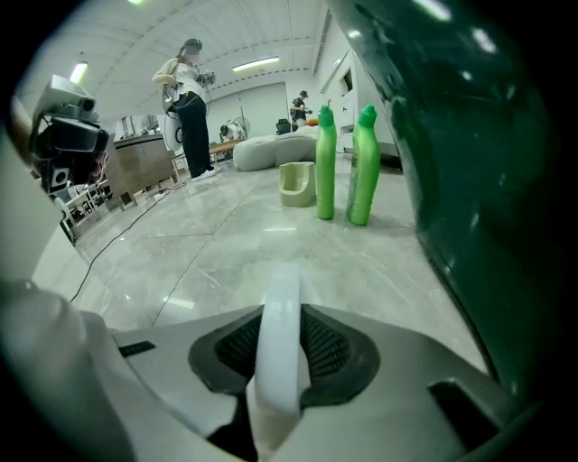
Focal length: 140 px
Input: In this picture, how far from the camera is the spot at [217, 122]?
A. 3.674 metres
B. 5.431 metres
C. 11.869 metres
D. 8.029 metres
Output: A
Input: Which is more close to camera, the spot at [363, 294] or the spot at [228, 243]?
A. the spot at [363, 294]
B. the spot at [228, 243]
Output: A
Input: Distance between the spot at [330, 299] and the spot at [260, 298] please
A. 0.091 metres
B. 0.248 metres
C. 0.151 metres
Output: A
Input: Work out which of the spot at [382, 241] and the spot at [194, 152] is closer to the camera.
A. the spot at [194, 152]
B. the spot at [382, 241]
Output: B
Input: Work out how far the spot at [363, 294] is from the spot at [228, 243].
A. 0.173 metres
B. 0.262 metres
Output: B
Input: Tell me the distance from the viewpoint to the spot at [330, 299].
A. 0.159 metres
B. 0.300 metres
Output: A
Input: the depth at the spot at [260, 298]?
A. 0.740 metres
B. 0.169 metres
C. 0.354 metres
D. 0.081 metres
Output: B
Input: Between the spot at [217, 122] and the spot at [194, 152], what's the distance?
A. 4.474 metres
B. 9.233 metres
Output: A
